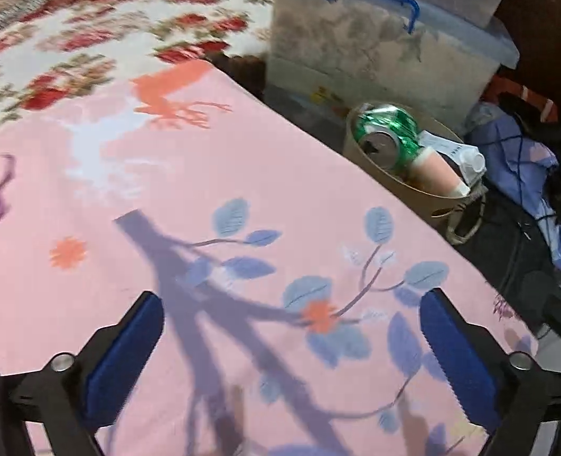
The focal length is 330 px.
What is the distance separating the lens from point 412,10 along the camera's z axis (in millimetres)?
350

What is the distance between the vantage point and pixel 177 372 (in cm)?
18.7

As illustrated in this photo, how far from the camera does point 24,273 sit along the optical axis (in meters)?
0.201

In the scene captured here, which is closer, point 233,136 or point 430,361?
point 430,361

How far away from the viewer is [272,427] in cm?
17.6

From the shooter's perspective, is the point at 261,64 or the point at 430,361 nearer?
the point at 430,361

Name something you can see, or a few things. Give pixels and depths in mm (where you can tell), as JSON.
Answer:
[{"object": "tan waste bin", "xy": [408, 182]}, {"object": "pink cup", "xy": [439, 174], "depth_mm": 389}, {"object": "crushed green can", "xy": [385, 129], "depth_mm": 377}, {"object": "pink printed bedsheet", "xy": [143, 222], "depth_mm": 257}, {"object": "white carton", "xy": [463, 156], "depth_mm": 389}, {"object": "floral quilt", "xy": [38, 26]}]

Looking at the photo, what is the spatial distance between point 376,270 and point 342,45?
0.409 m

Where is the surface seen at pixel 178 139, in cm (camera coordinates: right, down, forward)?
(-11.4, -9.6, 33.6)

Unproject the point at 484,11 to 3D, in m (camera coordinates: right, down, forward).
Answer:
(0.338, -0.356, 0.370)

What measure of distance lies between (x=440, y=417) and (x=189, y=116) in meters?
0.401

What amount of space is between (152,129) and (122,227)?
14.6 cm

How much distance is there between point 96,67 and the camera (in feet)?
1.801

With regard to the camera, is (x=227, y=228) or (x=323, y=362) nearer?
(x=323, y=362)

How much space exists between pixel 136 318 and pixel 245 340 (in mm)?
127

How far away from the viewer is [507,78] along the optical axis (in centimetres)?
90.0

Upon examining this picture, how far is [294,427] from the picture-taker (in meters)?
0.178

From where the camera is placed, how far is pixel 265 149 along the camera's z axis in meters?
0.341
